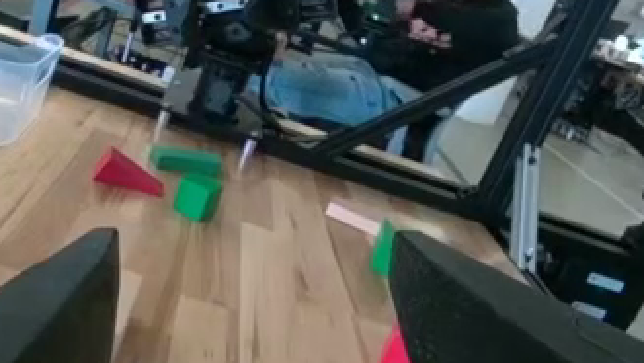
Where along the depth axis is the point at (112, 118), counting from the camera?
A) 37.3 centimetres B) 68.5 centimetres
B

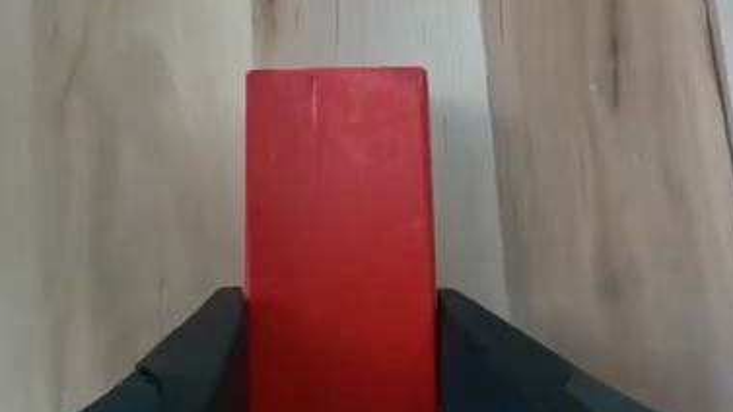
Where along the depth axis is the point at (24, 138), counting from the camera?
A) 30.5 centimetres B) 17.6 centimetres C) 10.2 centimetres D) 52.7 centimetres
C

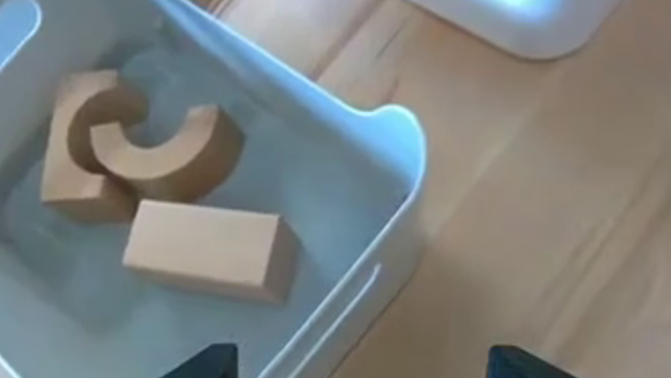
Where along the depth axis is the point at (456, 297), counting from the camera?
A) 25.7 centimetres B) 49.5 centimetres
A

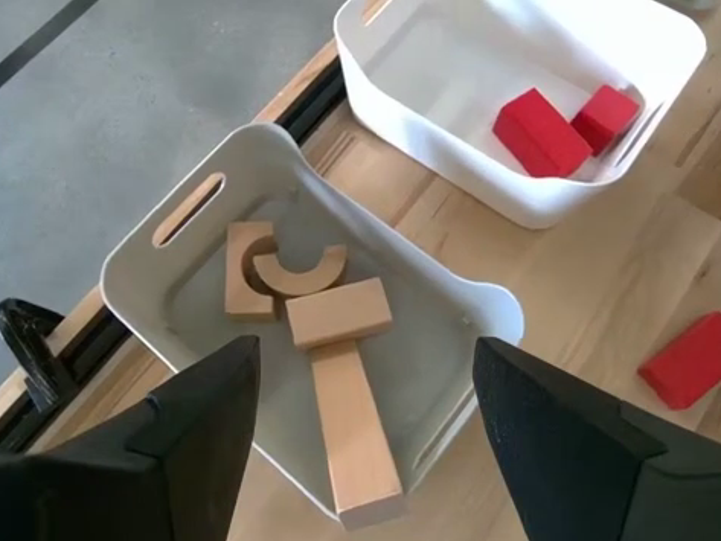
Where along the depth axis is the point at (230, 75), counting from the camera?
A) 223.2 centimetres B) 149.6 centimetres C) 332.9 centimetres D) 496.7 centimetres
B

